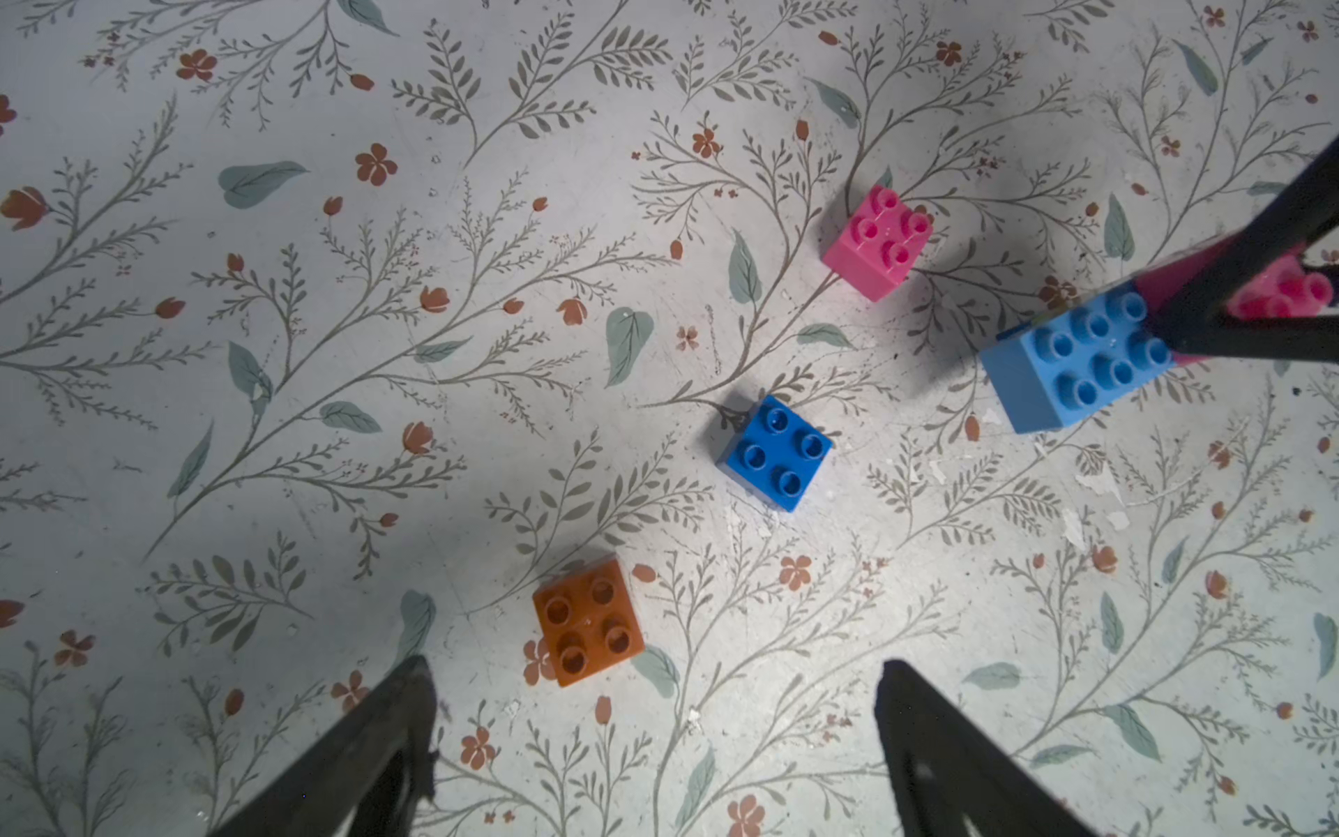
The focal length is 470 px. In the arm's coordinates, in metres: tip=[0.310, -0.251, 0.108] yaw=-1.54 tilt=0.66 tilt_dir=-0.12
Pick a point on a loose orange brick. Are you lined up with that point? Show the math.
Loose orange brick: pixel (587, 622)
Where the gripper would land if lowered vertically: (643, 600)
Gap right in the picture ~ -0.021 m
Gap up in the picture ~ -0.003 m
Picture right, in the arm's axes = (cos(yaw), sin(yaw)) = (cos(-1.54), sin(-1.54)) = (0.031, -1.000)
Picture up, in the arm's axes = (-sin(yaw), cos(yaw)) = (1.000, 0.031)
Move = gap right * picture right + gap up * picture up = -0.021 * (0.031, -1.000) + (-0.003) * (1.000, 0.031) = (-0.004, 0.021) m
New position = tip + move = (0.310, -0.251) + (-0.004, 0.021) = (0.306, -0.230) m
Length of the move = sqrt((-0.004)**2 + 0.021**2) = 0.021 m
Lined up (within 0.02 m)? 0.021 >= 0.02, so no
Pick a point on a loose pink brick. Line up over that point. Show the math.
Loose pink brick: pixel (876, 242)
Where the gripper would land if lowered vertically: (643, 600)
Gap right in the picture ~ 0.095 m
Gap up in the picture ~ 0.136 m
Picture right, in the arm's axes = (cos(yaw), sin(yaw)) = (cos(-1.54), sin(-1.54)) = (0.031, -1.000)
Picture up, in the arm's axes = (-sin(yaw), cos(yaw)) = (1.000, 0.031)
Move = gap right * picture right + gap up * picture up = 0.095 * (0.031, -1.000) + 0.136 * (1.000, 0.031) = (0.139, -0.091) m
New position = tip + move = (0.310, -0.251) + (0.139, -0.091) = (0.449, -0.342) m
Length of the move = sqrt(0.139**2 + (-0.091)**2) = 0.166 m
Lined up before the move (within 0.02 m)? 0.166 >= 0.02, so no
